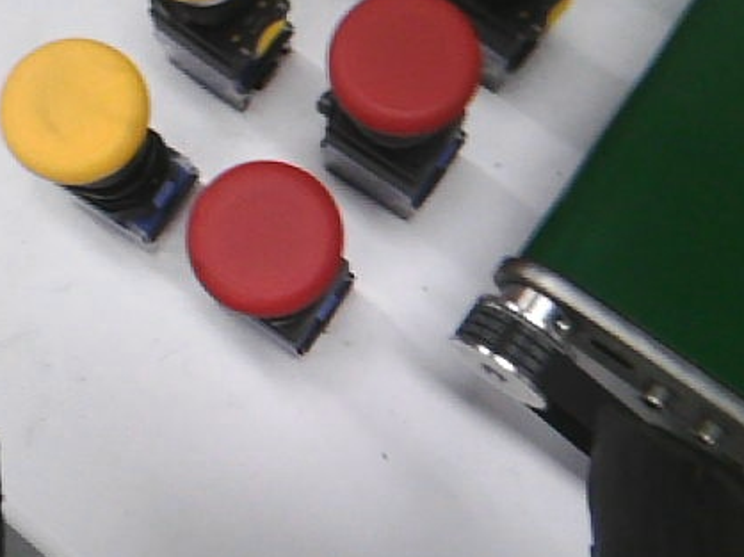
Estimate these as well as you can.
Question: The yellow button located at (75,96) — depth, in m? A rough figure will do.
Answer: Close to 0.22 metres.

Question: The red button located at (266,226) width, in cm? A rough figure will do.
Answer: About 4 centimetres.

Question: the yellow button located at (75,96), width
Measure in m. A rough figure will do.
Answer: Just about 0.04 metres.

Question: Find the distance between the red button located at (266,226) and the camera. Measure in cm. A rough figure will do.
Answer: I'd say 21 centimetres.

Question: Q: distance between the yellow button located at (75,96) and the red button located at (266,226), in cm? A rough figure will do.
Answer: Somewhere around 6 centimetres.

